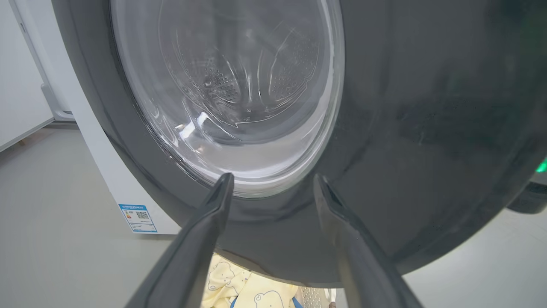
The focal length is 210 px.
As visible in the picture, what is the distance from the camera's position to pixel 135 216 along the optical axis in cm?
49.3

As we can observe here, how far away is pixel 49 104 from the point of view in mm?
957

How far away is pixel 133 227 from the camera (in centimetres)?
51.9

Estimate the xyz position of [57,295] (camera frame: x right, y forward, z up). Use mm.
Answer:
(-462, 422, -318)

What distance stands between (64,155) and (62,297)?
25.65 inches

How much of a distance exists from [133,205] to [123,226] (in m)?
0.175

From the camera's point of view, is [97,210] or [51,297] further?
[97,210]

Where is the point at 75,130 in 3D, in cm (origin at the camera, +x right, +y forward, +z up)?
(-98.0, 101.9, 8.9)

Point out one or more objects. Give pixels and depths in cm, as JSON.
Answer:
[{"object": "washing machine", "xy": [107, 170], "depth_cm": 41.7}, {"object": "blue label", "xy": [138, 217], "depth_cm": 49.5}]

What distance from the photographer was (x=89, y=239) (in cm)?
53.8

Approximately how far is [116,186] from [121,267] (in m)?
0.208

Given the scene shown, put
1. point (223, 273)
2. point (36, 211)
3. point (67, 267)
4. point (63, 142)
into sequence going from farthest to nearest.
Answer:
1. point (63, 142)
2. point (36, 211)
3. point (67, 267)
4. point (223, 273)

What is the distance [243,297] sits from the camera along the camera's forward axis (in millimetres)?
376

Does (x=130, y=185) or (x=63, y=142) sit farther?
(x=63, y=142)

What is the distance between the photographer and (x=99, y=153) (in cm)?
39.4

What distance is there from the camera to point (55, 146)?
0.894 m

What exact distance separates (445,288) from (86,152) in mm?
1303

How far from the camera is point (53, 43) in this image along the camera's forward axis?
283 millimetres
